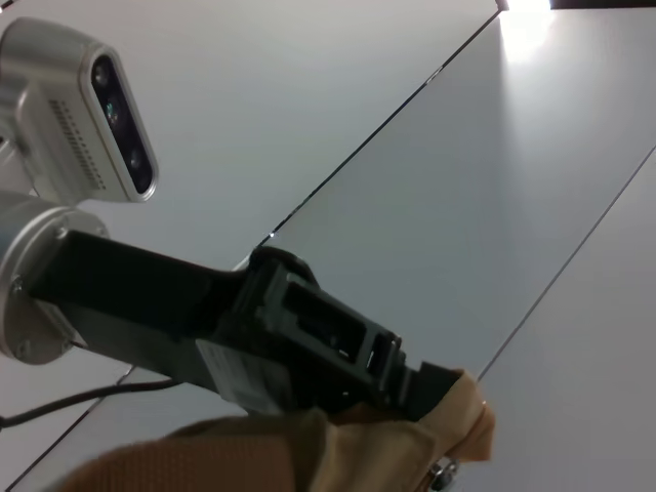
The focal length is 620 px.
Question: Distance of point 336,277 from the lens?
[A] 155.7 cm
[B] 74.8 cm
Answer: B

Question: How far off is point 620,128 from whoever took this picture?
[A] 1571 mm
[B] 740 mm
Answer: B

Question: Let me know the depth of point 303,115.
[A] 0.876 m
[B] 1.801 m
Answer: A

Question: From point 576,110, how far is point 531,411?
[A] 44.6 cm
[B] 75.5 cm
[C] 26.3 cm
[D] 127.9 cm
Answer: A

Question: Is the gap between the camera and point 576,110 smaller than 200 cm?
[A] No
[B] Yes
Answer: B

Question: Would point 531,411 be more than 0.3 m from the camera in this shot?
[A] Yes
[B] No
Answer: A

